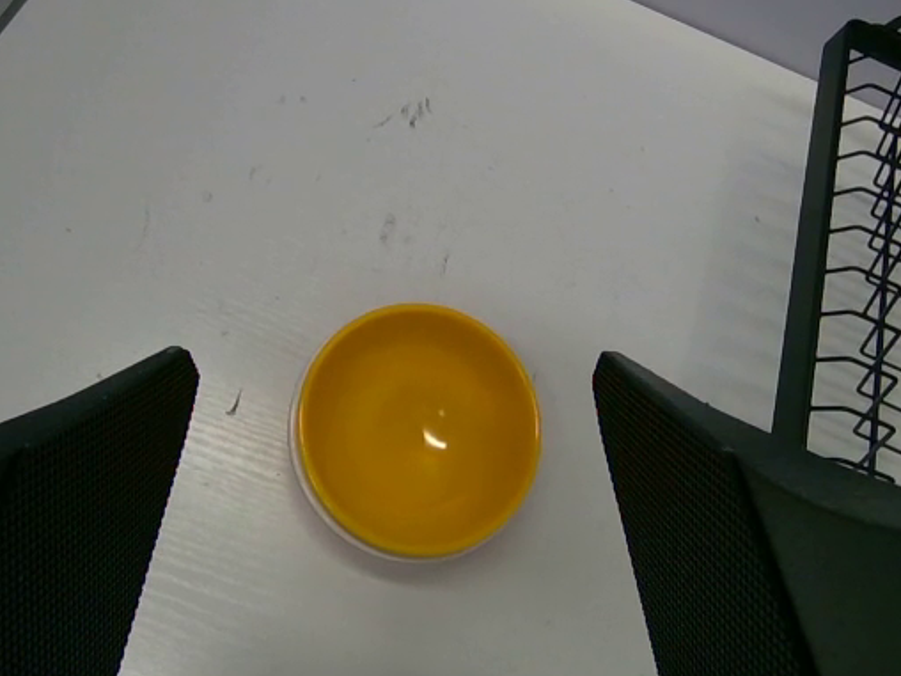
In the image, does the gripper appear to the left of the dish rack located at (885,355)? Answer yes or no. -> yes
Is the yellow bowl located at (415,417) inside the sphere of radius 8 centimetres centered on the gripper fingertips? Answer yes or no. -> no
